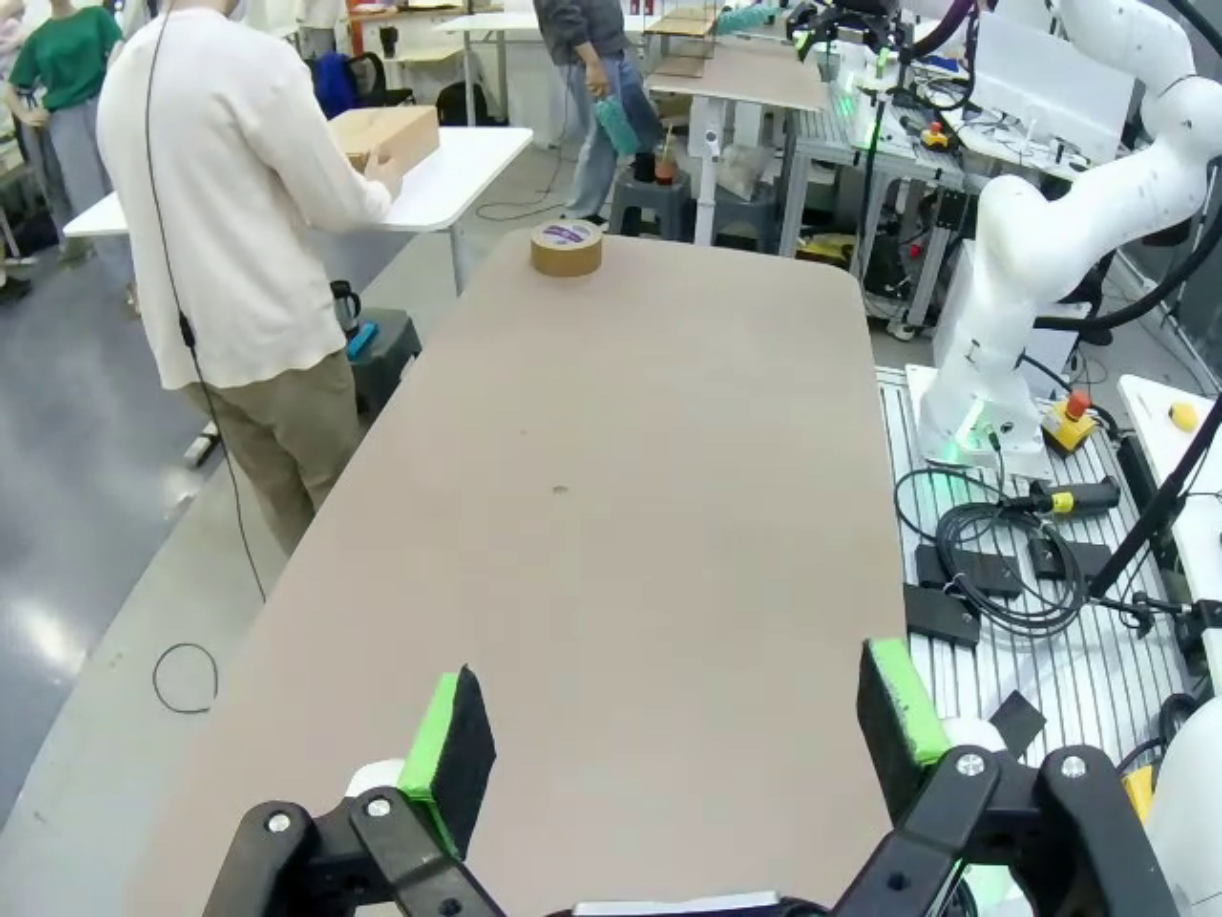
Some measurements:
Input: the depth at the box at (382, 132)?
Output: 129.6 cm
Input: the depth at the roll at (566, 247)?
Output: 100.4 cm
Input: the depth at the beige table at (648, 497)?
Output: 71.4 cm
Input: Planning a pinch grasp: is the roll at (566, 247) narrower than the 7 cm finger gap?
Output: no
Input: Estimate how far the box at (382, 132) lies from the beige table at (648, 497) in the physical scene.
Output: 107.3 cm
